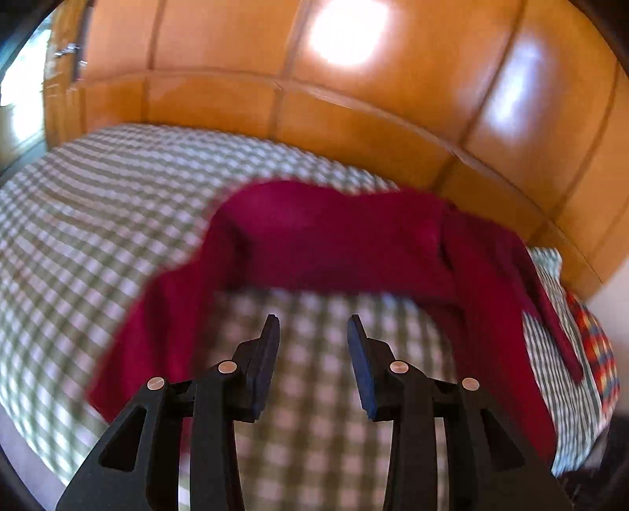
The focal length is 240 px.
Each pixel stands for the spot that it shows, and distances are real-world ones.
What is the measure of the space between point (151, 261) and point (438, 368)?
30.6cm

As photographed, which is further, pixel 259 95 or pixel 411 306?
pixel 259 95

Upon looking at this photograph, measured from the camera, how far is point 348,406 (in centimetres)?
16.2

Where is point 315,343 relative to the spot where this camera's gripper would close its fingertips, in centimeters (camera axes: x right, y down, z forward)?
(0.3, 3.6, 6.5)

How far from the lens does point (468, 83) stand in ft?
0.983

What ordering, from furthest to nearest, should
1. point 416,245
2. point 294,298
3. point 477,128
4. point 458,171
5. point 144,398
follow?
point 458,171
point 477,128
point 416,245
point 294,298
point 144,398

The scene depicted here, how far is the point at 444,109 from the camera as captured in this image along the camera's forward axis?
360 millimetres

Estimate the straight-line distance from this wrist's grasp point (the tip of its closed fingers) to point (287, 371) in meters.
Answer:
0.070

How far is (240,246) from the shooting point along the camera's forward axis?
0.221 metres

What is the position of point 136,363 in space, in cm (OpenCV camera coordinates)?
(-13.1, 7.8, 13.2)

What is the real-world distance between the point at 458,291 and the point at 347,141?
36.9 cm

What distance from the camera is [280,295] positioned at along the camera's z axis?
0.217 metres

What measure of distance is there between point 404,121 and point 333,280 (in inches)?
15.02

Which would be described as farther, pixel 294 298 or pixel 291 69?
pixel 291 69

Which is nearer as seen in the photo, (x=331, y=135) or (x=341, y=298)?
(x=341, y=298)

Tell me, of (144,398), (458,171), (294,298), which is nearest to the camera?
(144,398)

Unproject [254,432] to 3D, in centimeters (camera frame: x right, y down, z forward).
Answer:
(-4.1, 12.1, 13.3)

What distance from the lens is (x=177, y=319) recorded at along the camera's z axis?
0.163 m

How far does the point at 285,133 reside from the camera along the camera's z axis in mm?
474

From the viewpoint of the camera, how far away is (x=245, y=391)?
0.068m

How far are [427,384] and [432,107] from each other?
50.1 cm

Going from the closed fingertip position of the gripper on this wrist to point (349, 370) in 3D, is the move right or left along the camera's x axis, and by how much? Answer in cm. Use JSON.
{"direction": "right", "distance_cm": 3.1}

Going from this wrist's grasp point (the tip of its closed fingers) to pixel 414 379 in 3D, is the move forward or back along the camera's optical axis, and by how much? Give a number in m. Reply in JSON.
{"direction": "back", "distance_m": 0.062}

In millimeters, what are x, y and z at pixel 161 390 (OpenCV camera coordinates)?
(-50, 44, 60)

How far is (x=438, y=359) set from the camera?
0.671 feet

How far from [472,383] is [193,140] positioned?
19.56 inches

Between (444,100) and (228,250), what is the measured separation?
0.478 metres
